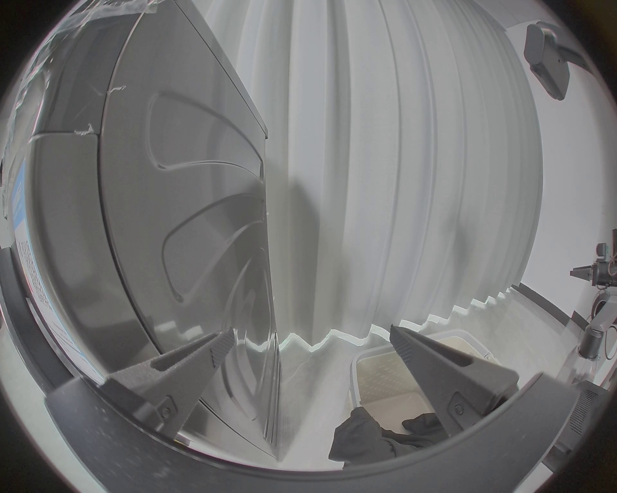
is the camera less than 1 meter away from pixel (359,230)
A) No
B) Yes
B
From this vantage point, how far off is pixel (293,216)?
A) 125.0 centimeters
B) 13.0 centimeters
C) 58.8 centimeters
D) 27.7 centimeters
C
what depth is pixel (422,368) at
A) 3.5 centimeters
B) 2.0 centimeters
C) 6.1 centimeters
C
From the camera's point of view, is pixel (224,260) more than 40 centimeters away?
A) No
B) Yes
A
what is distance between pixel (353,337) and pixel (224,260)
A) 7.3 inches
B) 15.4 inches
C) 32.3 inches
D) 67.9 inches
C
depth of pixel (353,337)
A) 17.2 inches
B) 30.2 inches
B
